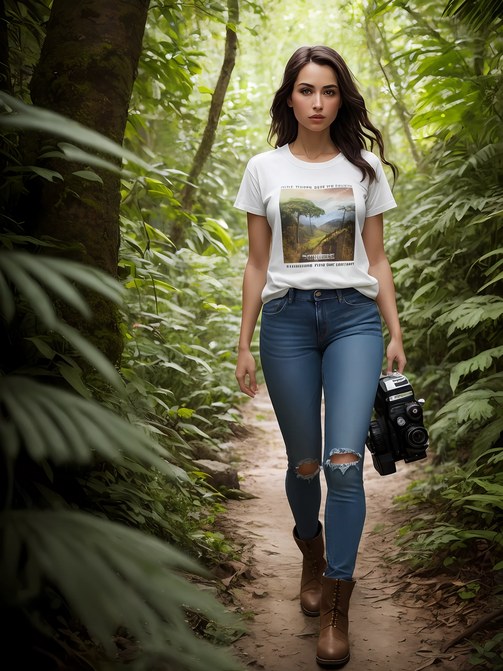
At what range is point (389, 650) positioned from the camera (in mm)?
1924

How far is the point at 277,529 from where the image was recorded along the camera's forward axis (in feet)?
10.7

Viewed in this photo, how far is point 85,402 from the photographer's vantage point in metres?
0.87

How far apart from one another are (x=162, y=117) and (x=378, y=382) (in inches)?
184

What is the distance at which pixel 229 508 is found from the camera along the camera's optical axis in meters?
3.43

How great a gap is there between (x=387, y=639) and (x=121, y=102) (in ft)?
7.19

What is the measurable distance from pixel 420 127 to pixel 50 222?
2.90 metres

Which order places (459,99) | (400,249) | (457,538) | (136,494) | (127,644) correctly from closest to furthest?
(127,644) → (136,494) → (457,538) → (459,99) → (400,249)

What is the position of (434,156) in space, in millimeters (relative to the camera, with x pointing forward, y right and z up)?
(3832, 1272, 1247)

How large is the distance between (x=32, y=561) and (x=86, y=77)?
66.2 inches

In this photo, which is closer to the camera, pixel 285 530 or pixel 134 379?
pixel 134 379

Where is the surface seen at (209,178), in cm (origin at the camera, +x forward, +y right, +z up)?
(590, -45, 168)

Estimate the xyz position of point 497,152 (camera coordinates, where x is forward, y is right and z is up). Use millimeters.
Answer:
(3078, 1373, 1022)

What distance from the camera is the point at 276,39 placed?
8.38 m

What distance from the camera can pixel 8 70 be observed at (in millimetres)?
1703

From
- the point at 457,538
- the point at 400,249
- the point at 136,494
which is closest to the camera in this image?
the point at 136,494

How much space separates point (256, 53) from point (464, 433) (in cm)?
731

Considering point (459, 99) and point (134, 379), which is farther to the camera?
point (459, 99)

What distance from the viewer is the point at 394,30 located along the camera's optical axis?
652cm

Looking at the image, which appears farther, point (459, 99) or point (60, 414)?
point (459, 99)

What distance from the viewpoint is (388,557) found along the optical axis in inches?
106

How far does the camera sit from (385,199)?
85.3 inches

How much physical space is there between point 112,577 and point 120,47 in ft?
6.12
